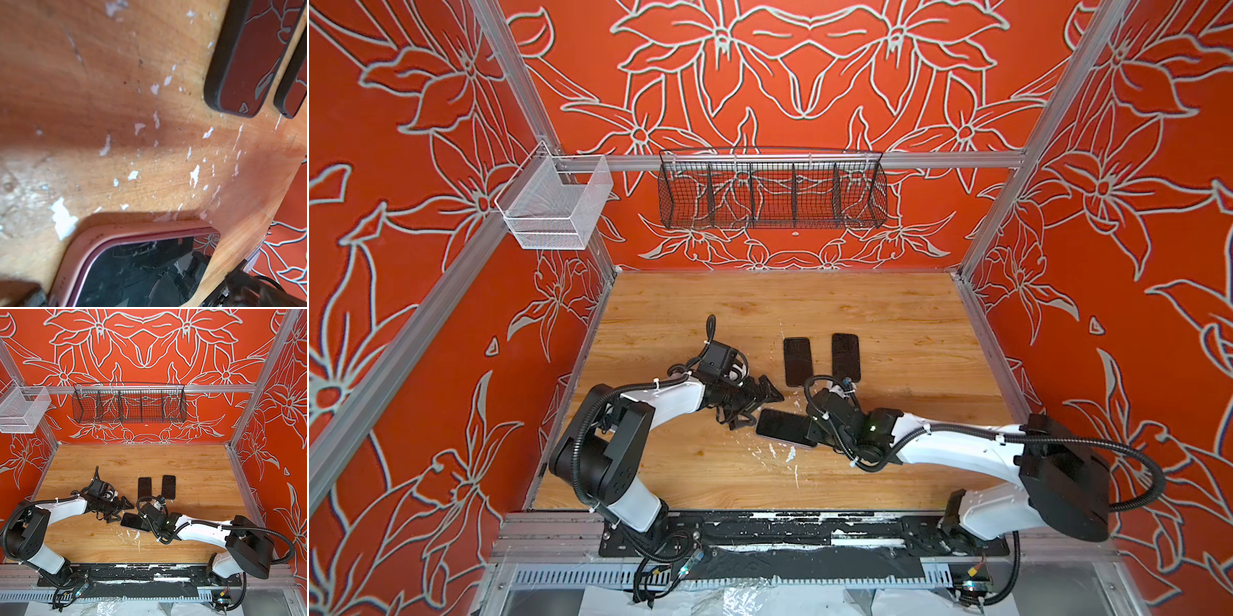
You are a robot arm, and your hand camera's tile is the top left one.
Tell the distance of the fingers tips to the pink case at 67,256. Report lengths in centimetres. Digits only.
4.0

